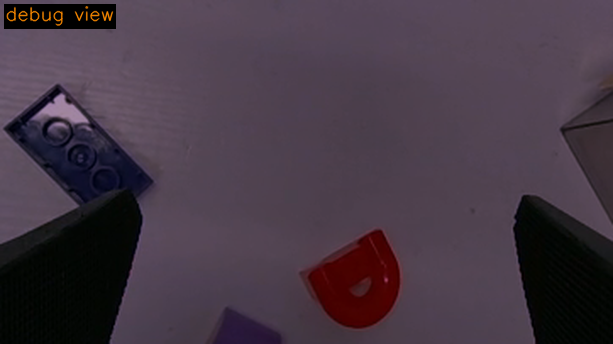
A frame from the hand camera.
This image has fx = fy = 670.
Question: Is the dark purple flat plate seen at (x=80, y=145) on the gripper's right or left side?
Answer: Left

